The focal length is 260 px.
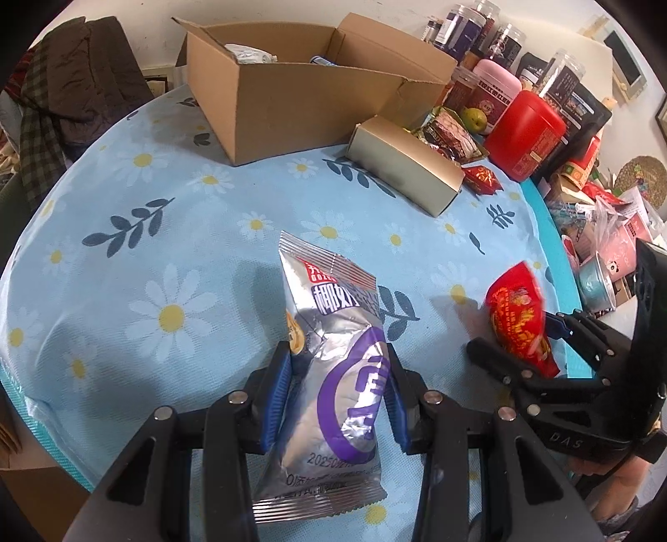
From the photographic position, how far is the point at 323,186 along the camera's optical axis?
0.18 meters

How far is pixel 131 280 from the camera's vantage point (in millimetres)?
113

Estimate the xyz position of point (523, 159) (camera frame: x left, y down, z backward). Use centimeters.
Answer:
(-30.2, -19.3, -28.5)

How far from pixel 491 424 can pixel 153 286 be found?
0.17 metres

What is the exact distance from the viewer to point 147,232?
12.8cm

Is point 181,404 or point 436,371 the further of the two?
point 436,371

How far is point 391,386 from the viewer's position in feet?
0.29

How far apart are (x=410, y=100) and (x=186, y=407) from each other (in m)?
0.30

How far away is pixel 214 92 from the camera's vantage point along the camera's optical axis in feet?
0.48

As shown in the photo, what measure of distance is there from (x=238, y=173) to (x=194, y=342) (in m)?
0.12

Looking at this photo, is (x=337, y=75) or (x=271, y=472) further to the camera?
(x=337, y=75)

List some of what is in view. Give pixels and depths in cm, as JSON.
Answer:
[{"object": "crinkly silver-and-purple foil snack packet", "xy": [329, 367], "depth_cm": 8.6}]

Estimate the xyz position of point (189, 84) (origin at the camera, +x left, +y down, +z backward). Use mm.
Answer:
(183, -252, -215)

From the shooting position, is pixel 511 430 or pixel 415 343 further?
pixel 415 343

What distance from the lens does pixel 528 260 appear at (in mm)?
223

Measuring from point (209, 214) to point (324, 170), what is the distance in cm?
9.9

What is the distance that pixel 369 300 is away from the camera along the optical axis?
0.11m

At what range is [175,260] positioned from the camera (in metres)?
0.13
